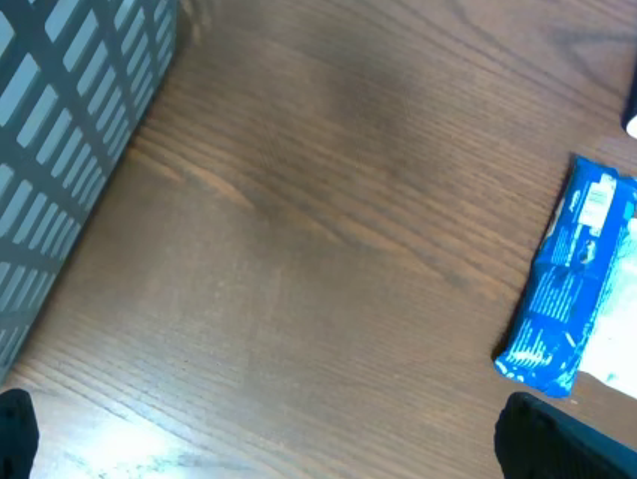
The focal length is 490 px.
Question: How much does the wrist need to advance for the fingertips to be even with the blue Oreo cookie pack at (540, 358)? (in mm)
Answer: 216 mm.

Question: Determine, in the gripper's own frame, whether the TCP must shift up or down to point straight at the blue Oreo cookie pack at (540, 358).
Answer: Down.

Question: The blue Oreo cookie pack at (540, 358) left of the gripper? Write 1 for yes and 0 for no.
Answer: 0

